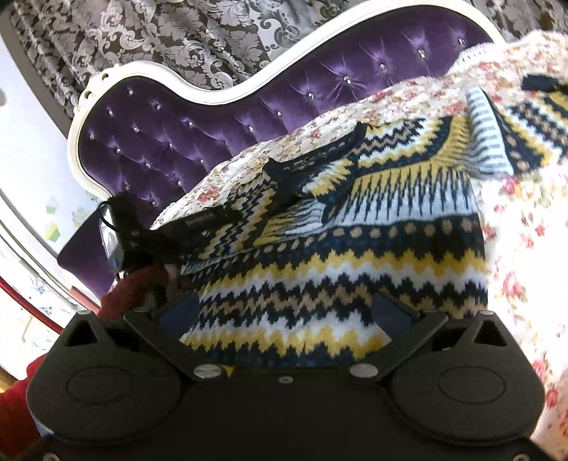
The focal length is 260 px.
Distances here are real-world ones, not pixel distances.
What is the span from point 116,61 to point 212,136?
19.01 inches

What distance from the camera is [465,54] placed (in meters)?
0.36

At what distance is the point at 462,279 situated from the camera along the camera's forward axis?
6.39 inches

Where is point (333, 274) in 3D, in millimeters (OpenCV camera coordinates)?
(37, 33, 209)

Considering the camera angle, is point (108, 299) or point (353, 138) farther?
point (353, 138)

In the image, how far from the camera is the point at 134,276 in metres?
0.25

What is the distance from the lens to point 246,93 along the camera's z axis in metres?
0.63

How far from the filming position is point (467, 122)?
25.2cm

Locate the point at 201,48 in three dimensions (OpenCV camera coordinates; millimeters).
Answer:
(-234, -506, 567)

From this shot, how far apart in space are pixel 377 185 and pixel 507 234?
0.15 meters

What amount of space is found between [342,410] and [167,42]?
0.83 metres

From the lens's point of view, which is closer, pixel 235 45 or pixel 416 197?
pixel 416 197

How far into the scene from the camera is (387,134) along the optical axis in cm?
33.2

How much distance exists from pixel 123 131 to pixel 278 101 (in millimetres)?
505

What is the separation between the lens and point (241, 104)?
647 millimetres

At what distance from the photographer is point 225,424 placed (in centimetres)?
4.0

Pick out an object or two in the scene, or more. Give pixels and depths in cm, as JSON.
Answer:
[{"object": "red sleeve", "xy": [131, 287], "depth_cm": 24.3}]
